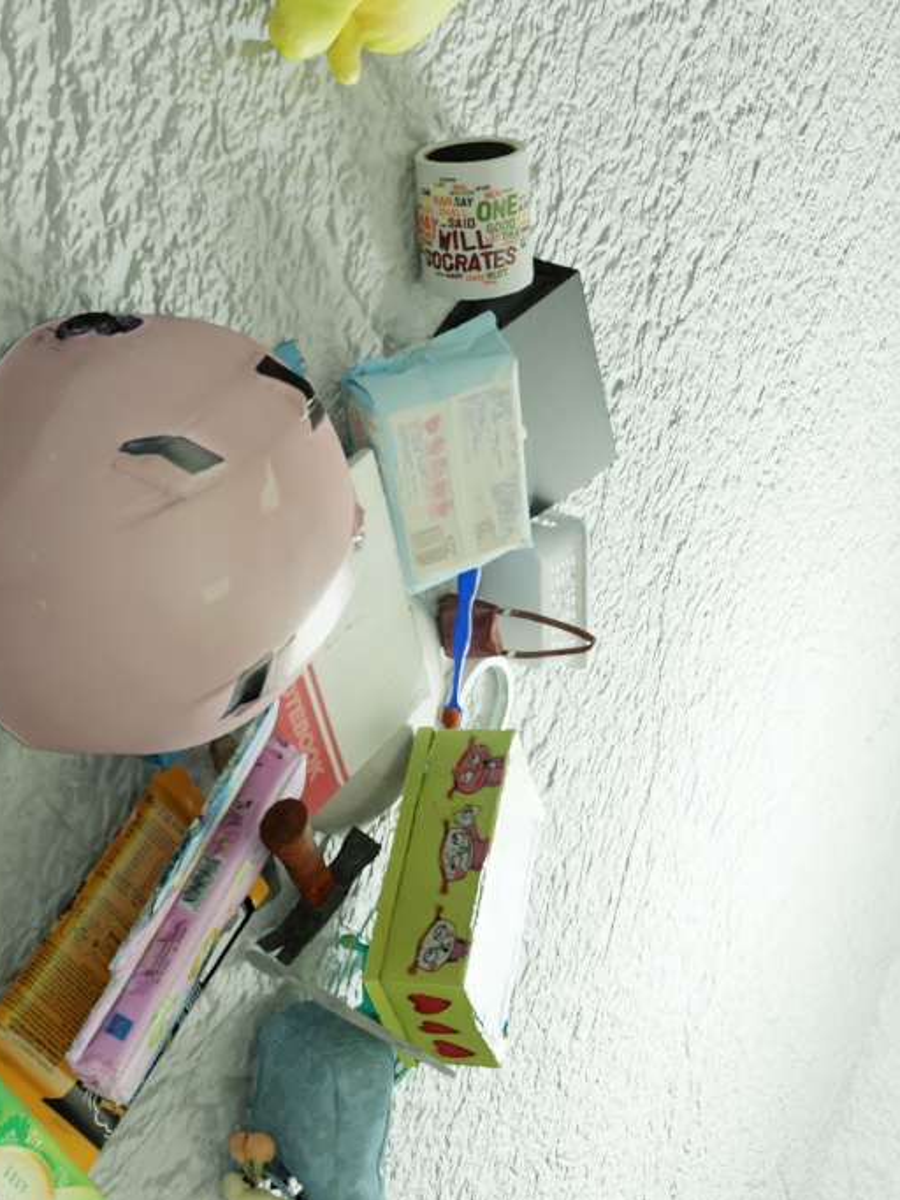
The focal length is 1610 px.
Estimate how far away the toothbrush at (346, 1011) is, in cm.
108.3
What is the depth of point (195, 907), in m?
0.906
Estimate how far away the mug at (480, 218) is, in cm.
109.3
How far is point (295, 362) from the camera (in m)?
0.969
